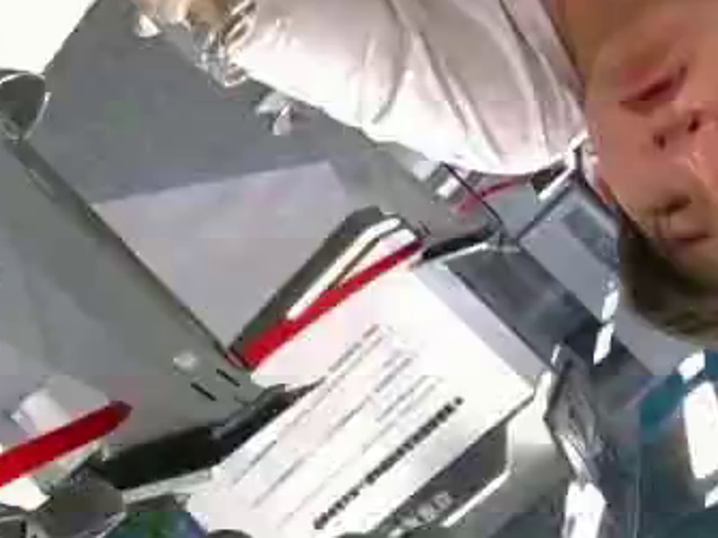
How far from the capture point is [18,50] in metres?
0.650

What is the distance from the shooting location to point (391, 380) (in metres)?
6.855

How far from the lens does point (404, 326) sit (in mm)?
6831

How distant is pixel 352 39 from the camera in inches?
25.94

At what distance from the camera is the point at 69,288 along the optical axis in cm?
154.0
